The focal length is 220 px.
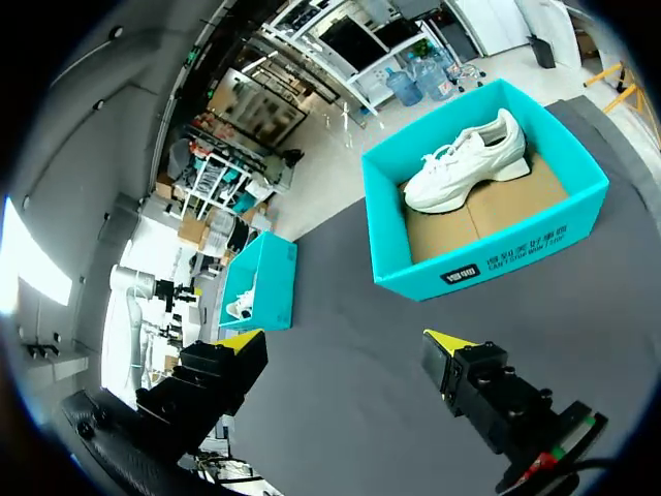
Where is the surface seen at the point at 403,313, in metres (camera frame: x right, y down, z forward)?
(0.114, 0.116, 0.404)

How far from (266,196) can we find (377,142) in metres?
2.135

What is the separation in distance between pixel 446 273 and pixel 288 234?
2.548 metres

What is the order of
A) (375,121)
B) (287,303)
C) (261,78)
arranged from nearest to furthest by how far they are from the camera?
(287,303) → (375,121) → (261,78)

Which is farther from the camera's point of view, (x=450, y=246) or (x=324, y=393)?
(x=324, y=393)

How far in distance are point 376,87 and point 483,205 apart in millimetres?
2890

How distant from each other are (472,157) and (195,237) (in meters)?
2.991

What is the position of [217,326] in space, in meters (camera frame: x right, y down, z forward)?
(-0.872, 0.489, 1.246)

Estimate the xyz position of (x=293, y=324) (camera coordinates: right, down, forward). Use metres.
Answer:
(-0.157, 0.217, 0.634)

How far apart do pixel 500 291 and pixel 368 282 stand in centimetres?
29.0

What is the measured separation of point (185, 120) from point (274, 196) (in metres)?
2.096

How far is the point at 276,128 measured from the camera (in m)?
4.478

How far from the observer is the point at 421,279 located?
0.294 m

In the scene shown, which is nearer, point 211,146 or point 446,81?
point 446,81

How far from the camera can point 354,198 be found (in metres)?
1.971

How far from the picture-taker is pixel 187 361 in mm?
63

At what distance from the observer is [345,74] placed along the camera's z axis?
6.294 ft

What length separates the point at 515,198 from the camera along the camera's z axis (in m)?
0.300

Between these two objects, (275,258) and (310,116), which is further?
(310,116)

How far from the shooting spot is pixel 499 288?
0.290 m

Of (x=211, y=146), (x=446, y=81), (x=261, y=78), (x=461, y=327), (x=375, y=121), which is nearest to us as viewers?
(x=461, y=327)

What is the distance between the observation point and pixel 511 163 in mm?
285

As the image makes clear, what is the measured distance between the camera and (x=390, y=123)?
2.009 m
